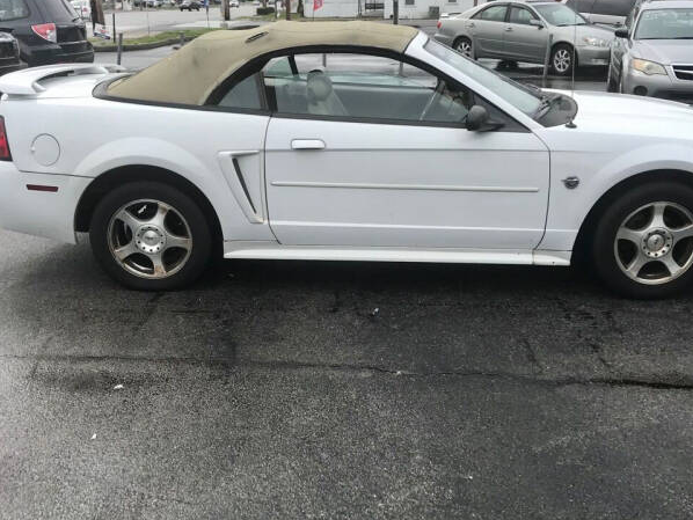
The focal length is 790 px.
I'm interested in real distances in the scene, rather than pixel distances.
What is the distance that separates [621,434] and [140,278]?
2.84 metres

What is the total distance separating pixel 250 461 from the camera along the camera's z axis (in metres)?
3.08

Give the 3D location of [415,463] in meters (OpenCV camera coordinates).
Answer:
(0.27, 0.78, 3.06)

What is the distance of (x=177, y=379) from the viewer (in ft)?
12.2

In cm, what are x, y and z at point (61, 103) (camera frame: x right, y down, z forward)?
(-165, -91, 455)

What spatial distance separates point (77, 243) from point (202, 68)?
60.5 inches

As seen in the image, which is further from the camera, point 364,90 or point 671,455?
point 364,90

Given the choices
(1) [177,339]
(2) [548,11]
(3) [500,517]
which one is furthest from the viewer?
(2) [548,11]

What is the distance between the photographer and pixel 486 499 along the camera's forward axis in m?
2.84

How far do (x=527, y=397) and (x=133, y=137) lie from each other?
2572 mm

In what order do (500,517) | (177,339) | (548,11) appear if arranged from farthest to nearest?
(548,11) > (177,339) > (500,517)

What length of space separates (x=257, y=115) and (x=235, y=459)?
2.08 m

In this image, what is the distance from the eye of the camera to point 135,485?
2.93 meters

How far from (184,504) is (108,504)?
271 mm

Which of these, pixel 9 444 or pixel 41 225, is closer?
pixel 9 444

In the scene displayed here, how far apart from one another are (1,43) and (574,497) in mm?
10175

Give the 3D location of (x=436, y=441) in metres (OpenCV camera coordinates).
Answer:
(0.36, 0.73, 3.20)

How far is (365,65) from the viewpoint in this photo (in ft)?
15.2

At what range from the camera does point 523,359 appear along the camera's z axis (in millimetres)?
3897

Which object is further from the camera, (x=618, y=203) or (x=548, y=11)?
(x=548, y=11)

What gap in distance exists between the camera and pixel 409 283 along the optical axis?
16.1 ft

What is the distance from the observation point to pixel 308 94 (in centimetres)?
451

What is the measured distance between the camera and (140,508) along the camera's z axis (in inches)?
110
